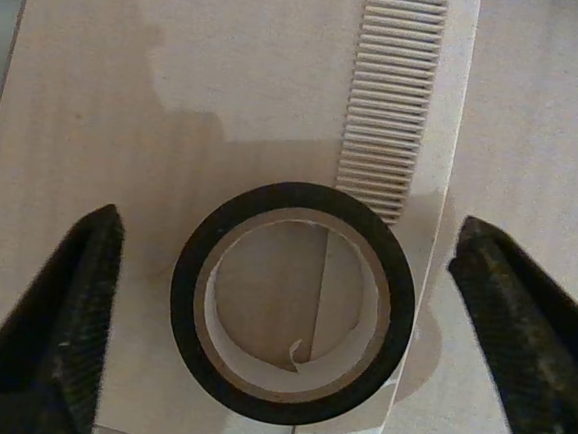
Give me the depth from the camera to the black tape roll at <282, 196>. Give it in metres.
0.106 m
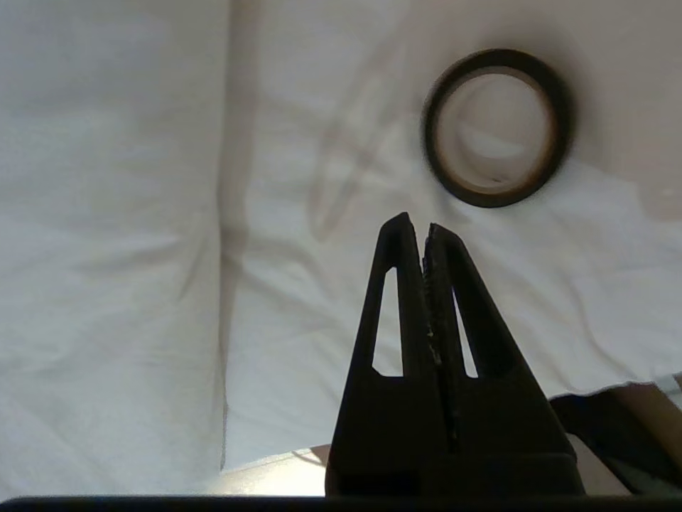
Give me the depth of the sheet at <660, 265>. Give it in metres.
0.173 m
